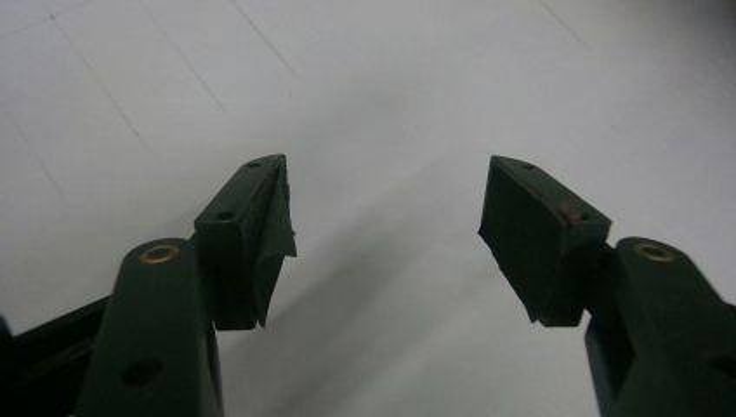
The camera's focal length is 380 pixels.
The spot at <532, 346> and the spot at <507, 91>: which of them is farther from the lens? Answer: The spot at <507, 91> is further.
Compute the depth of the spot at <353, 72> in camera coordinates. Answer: I'd estimate 154 mm.
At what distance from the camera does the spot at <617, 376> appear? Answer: Estimated at 65 mm.
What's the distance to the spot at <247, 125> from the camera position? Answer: 141 mm, roughly.
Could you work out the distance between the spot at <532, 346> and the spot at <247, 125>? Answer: Looks like 130 mm.
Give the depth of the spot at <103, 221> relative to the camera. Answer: Maybe 124 mm.
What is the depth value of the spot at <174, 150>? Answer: 134 mm, roughly.
